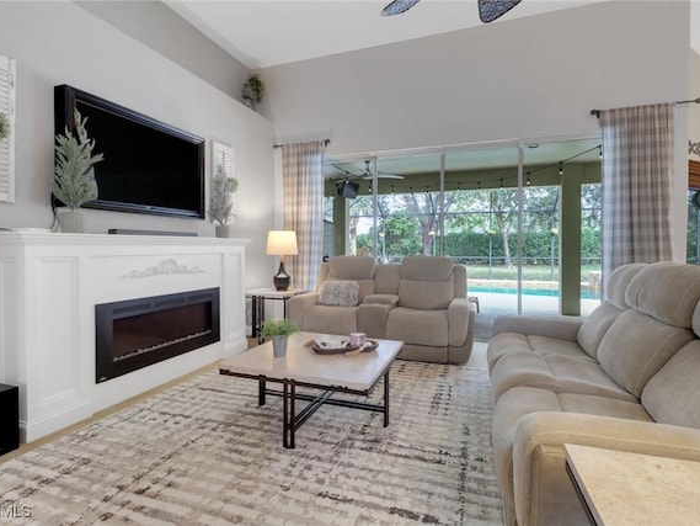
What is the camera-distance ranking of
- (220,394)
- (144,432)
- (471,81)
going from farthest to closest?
1. (471,81)
2. (220,394)
3. (144,432)

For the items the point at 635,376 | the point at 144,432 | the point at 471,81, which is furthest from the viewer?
the point at 471,81

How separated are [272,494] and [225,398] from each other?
4.08 ft

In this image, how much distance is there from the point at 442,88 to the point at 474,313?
272 centimetres

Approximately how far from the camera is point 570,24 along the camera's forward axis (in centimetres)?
424

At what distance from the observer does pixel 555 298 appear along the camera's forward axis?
5.12 m

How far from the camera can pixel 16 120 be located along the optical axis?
2.43m

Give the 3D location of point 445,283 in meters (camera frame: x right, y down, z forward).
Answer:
(1.04, 0.23, 4.26)

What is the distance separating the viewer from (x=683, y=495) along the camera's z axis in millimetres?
720

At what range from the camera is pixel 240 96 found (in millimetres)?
5223

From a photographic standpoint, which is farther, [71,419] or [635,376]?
[71,419]

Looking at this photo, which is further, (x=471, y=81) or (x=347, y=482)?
(x=471, y=81)

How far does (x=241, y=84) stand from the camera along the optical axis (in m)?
5.26

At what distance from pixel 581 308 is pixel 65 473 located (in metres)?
5.64

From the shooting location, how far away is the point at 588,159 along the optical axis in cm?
471

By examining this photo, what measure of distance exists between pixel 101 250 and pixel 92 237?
6.3 inches

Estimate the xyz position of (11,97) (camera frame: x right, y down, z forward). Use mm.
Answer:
(-2109, -1027, 2374)

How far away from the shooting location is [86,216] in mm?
2893

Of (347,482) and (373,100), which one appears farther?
(373,100)

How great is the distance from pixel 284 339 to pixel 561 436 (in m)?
1.69

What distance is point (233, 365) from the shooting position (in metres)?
2.28

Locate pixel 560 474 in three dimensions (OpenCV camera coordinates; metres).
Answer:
(0.57, 0.58, 1.08)

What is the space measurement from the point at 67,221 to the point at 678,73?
220 inches
